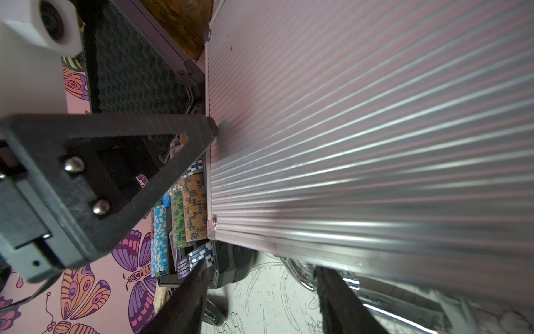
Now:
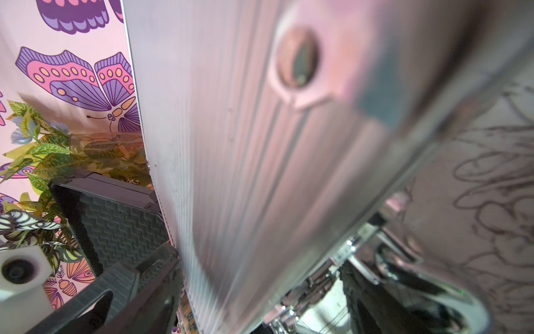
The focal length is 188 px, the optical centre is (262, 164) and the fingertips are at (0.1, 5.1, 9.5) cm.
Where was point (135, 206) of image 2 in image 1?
[165, 62]
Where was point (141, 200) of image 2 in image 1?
[174, 60]
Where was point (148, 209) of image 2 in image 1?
[180, 76]
